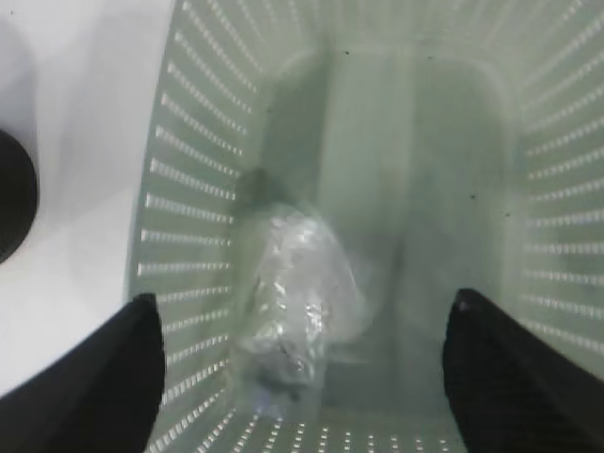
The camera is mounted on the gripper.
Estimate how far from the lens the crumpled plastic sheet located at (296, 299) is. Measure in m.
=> approximately 0.240 m
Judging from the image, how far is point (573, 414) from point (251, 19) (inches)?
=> approximately 7.7 in
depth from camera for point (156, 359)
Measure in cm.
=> approximately 11.6 cm
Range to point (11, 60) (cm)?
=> approximately 27.2 cm
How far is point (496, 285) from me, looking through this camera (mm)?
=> approximately 232 mm
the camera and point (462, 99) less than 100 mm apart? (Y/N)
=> N
